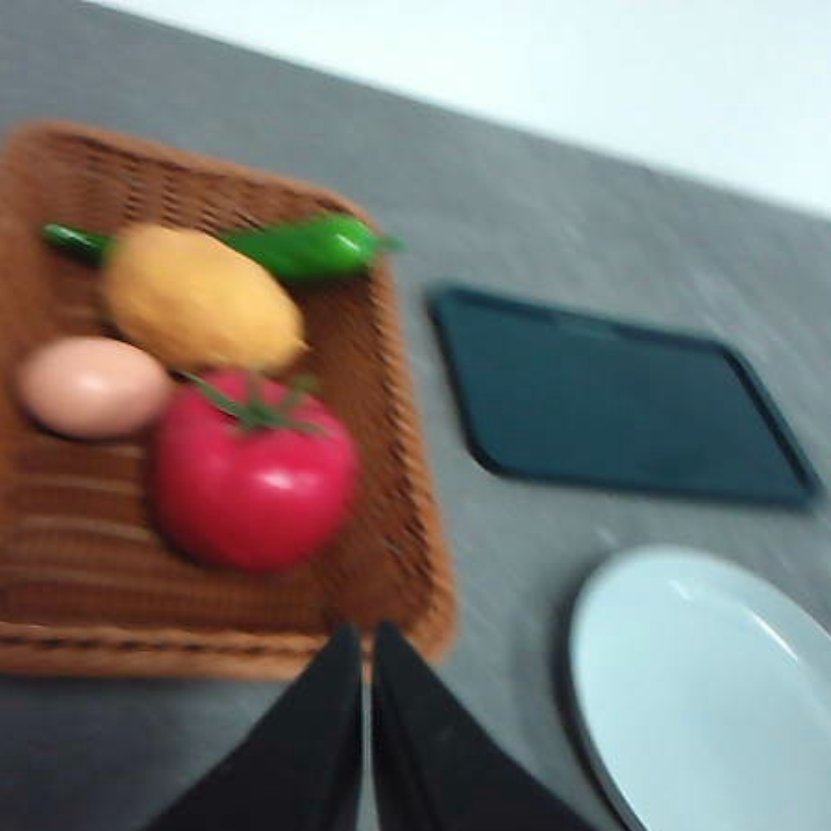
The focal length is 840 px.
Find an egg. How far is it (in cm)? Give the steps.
Position in the image: (95, 389)
Endpoints: (94, 337), (94, 439)
Apparent size = 439 − 337 = 102 px
Real size ≈ 4.2 cm
Distance = focal length × real size ÷ apparent size = 840 × 4.2 ÷ 102 = 34.6 cm
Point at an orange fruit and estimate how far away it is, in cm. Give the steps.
Position in the image: (200, 298)
Endpoints: (106, 252), (293, 362)
Apparent size = √((293 − 106)² + (362 − 252)²) = 217 px
Real size ≈ 9.7 cm
Distance = focal length × real size ÷ apparent size = 840 × 9.7 ÷ 217 = 37.5 cm
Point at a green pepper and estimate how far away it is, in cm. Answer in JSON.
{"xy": [304, 247], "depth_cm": 42.4}
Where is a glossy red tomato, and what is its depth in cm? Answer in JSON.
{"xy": [252, 476], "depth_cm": 30.2}
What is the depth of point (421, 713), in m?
0.093
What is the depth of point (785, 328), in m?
0.722
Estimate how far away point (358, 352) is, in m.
0.415
